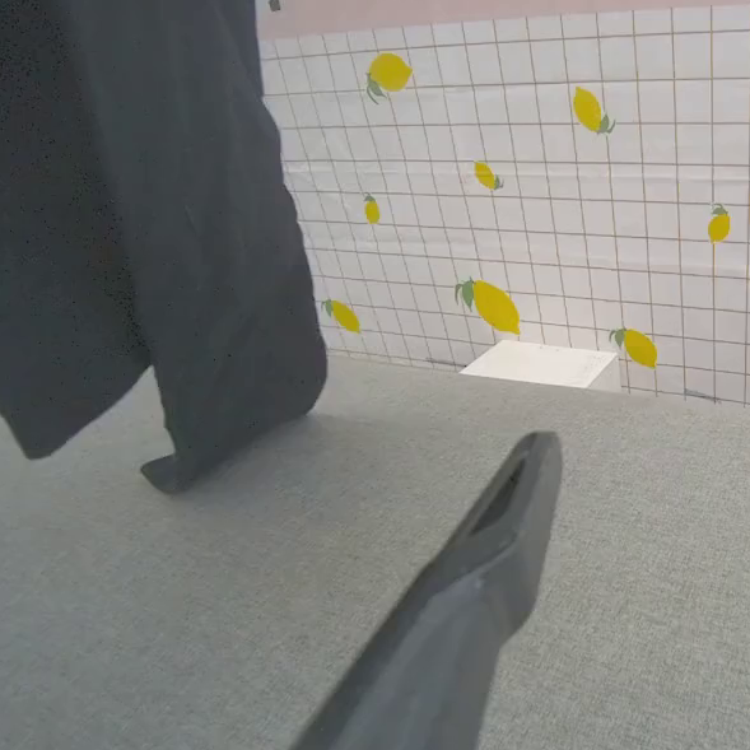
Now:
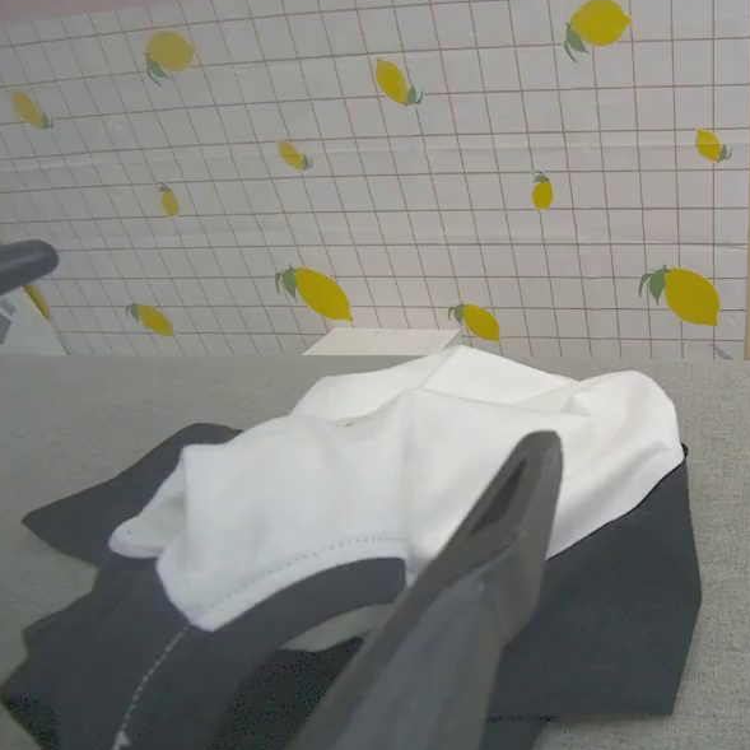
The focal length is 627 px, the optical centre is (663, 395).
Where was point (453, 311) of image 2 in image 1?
[615, 334]
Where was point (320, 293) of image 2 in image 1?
[493, 306]
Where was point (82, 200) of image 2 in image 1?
[297, 203]
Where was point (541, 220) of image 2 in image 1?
[714, 253]
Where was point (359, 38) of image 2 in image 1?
[561, 67]
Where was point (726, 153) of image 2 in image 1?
out of view
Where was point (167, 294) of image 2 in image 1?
[358, 293]
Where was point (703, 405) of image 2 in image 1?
out of view
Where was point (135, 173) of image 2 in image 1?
[346, 182]
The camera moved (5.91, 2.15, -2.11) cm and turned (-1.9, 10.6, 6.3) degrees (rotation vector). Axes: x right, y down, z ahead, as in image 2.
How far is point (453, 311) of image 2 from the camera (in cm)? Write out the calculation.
Same point in image 1: (615, 334)
Lens distortion: small
Corrected for the turn = (615, 334) rotated by (1.9, -10.6, -6.3) degrees = (487, 323)
Shift in x = 487 − 453 = 34 px
Pixels from centre = 487 − 663 = -176 px
Depth = (focal length × move right − pixels from centre × move ahead) ÷ shift = (627 × 5.91 − (-176) × (-2.11)) ÷ 34 = (3705.57 − 371.36) ÷ 34 = 3334.21 ÷ 34 = 98.1 cm
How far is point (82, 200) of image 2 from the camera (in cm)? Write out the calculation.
Same point in image 1: (297, 203)
Lens distortion: too large to triangulate
Estimated depth ≈ 94.5 cm
